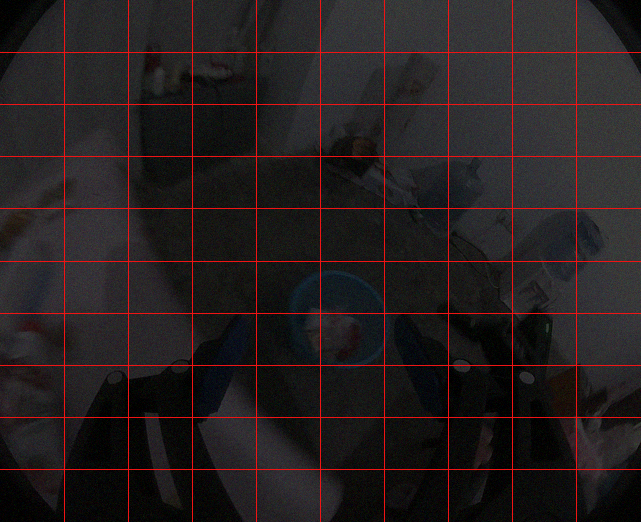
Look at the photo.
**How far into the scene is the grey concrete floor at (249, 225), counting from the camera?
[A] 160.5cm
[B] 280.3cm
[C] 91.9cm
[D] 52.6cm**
[C] 91.9cm

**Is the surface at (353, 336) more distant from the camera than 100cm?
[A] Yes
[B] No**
[B] No

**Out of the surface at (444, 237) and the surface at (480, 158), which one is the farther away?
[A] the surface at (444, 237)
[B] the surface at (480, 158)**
[A] the surface at (444, 237)

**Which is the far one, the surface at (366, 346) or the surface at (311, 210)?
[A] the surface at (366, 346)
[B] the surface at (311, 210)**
[B] the surface at (311, 210)

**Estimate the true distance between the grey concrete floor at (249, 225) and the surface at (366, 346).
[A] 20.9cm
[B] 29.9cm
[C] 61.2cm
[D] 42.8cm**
[C] 61.2cm

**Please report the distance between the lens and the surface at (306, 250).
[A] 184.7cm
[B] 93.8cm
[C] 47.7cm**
[B] 93.8cm

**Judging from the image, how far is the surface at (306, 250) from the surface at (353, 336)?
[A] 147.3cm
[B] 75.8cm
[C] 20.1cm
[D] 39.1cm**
[D] 39.1cm

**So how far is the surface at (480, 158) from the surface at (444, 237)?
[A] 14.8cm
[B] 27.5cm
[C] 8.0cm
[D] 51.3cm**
[D] 51.3cm

